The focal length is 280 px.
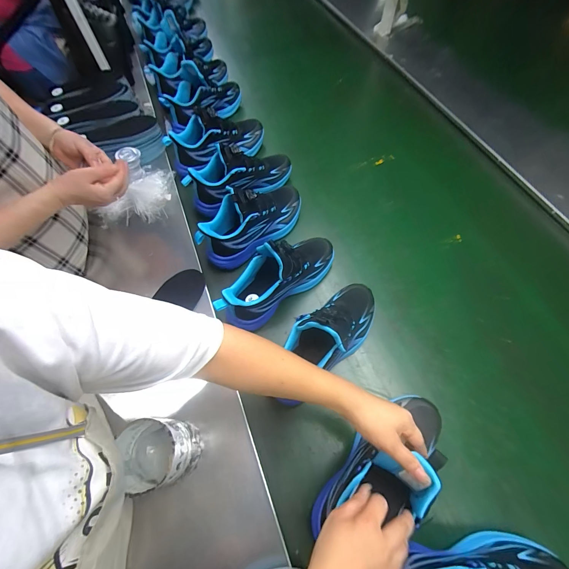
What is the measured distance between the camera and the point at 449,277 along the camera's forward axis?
1.970ft

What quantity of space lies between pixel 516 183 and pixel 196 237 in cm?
77.8

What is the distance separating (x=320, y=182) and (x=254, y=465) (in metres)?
0.648

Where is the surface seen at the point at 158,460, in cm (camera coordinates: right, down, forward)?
(-17.0, 23.8, 38.5)

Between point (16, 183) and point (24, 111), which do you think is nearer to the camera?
point (16, 183)

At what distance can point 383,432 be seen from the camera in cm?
32.9

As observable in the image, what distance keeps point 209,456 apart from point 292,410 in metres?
0.168

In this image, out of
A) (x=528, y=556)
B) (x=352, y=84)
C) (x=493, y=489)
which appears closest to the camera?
(x=528, y=556)

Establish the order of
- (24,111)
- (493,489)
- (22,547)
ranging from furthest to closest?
(24,111), (493,489), (22,547)

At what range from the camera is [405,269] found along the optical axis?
61.8 cm

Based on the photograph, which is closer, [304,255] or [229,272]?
[304,255]

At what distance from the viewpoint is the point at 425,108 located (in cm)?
87.0

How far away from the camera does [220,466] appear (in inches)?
19.27

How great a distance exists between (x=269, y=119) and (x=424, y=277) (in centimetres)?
66.5

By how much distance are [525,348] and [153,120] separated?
94.5 cm

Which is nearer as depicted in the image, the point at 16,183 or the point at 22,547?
the point at 22,547

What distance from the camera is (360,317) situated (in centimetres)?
50.6

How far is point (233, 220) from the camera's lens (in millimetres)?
596

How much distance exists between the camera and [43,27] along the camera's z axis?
0.957m

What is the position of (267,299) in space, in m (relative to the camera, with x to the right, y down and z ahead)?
(-0.030, 0.027, 0.494)

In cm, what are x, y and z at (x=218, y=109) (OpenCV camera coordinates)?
(-18.8, -49.8, 81.1)

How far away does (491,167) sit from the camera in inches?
29.46

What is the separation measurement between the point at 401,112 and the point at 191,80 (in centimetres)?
63.4
